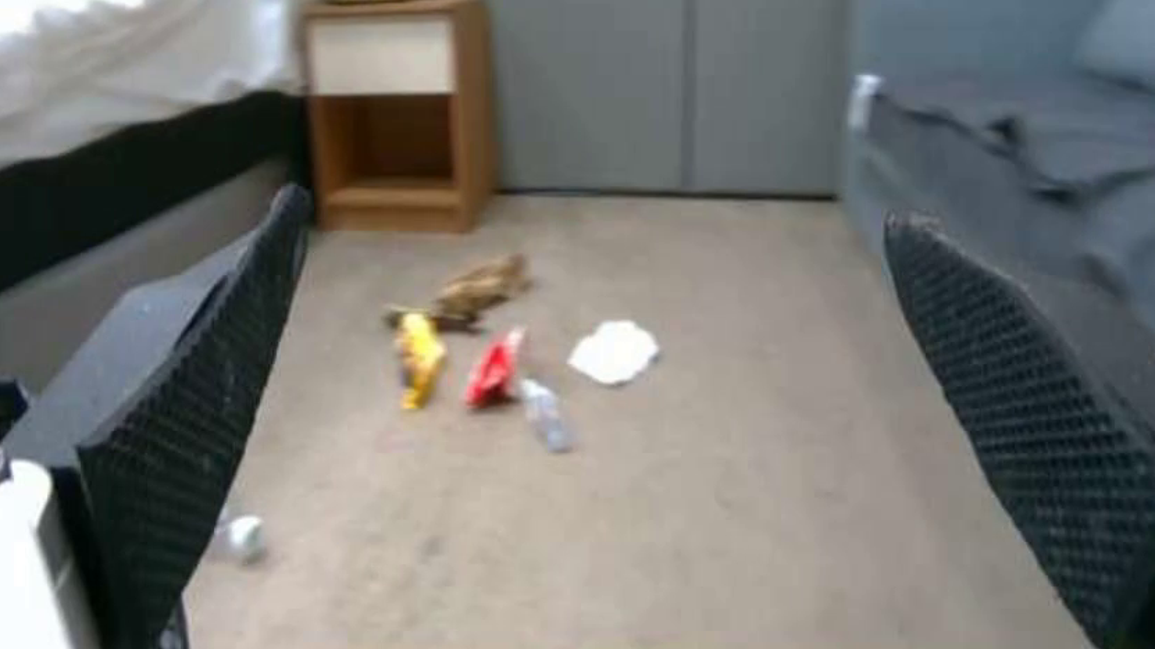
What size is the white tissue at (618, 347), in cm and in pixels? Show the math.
Physical size ≈ 12.7 cm
Edges: (589, 377), (640, 326)
Size in the image = √((640 − 589)² + (377 − 326)²) = 72 px
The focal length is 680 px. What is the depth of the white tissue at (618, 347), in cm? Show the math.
Distance from the camera = focal length × physical size / size in the image = 680 × 12.7 / 72 = 119.9 cm
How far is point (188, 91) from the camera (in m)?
1.233
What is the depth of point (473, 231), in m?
1.699
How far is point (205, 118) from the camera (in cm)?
133.1
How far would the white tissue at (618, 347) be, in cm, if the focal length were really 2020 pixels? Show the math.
Distance from the camera = focal length × physical size / size in the image = 2020 × 12.7 / 72 = 356.3 cm
